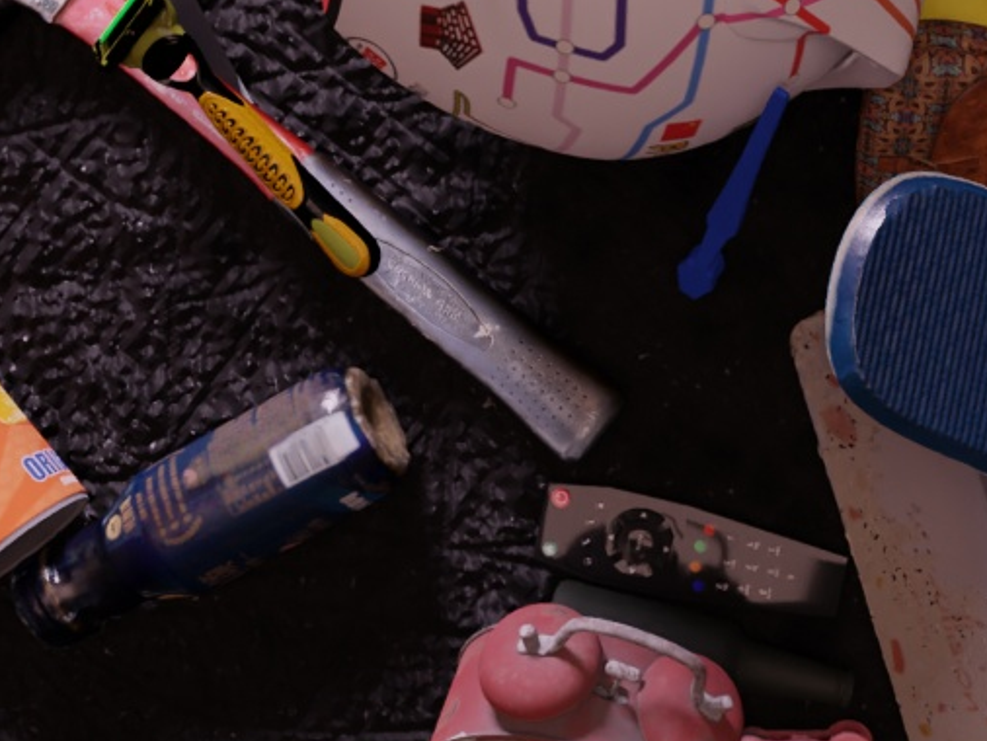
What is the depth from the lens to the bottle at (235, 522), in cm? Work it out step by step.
Edges: (16, 612), (394, 409)
Real span parallel to the image plane: about 17.0 cm
Apparent span = sqrt((394 - 16)^2 + (612 - 409)^2) = 429 px
Focal length: about 1790 px
Depth = focal length * real span / apparent span = 1790 * 17.0 / 429 = 70.9 cm
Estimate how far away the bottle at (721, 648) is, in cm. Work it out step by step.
Edges: (557, 583), (850, 705)
Real span parallel to the image plane: about 12.6 cm
Apparent span = sqrt((850 - 557)^2 + (705 - 583)^2) = 317 px
Depth = focal length * real span / apparent span = 1790 * 12.6 / 317 = 71.1 cm
